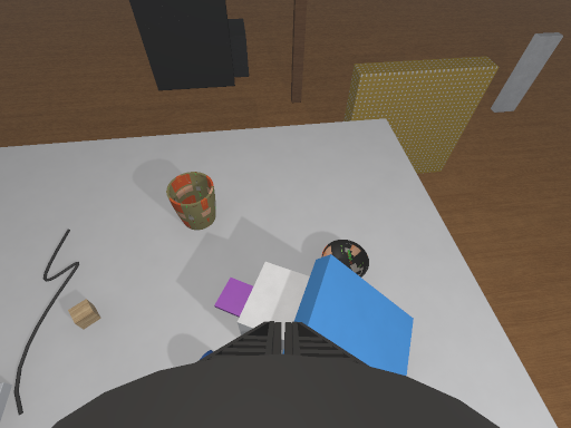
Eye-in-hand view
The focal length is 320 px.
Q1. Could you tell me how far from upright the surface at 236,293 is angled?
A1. About 90 degrees.

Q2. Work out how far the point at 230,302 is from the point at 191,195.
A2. About 24.4 cm.

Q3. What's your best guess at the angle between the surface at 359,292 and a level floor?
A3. About 36 degrees.

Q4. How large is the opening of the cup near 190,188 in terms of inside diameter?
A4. About 7.8 cm.

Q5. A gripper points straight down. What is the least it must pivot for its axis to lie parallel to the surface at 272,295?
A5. About 90 degrees.

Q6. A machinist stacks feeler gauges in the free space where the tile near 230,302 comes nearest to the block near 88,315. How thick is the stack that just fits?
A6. About 18.8 cm.

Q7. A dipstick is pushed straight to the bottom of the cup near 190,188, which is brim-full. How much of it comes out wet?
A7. About 8.1 cm.

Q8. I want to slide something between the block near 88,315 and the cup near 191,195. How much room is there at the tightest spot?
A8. About 20.4 cm.

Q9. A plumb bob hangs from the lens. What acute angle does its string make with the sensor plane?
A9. About 52 degrees.

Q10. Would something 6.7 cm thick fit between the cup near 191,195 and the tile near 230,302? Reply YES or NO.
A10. YES.

